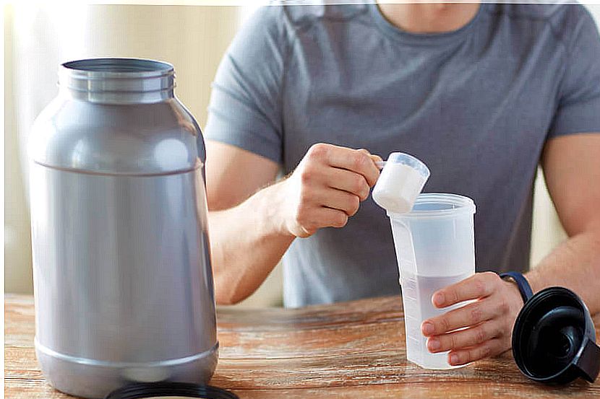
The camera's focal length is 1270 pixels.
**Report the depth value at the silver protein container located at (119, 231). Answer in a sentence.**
The camera is separated from the silver protein container located at (119, 231) by 42.9 inches.

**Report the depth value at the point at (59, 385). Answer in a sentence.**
The camera is separated from the point at (59, 385) by 45.0 inches.

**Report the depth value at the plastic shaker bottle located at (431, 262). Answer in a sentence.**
The camera is separated from the plastic shaker bottle located at (431, 262) by 48.1 inches.

